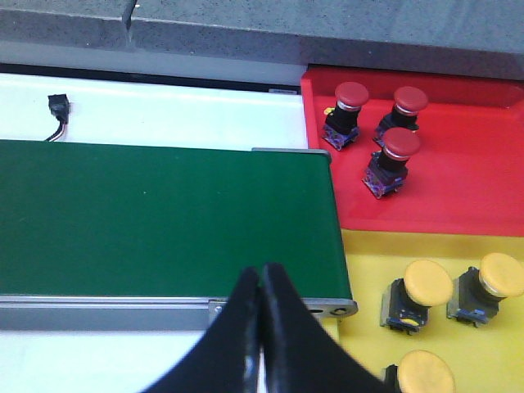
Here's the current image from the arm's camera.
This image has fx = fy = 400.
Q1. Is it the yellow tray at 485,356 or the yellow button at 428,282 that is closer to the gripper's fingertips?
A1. The yellow button

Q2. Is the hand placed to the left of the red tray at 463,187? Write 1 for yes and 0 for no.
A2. 1

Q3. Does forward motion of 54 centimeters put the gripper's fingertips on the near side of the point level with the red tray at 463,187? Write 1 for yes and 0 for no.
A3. 0

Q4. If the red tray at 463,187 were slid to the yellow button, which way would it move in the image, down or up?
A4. Down

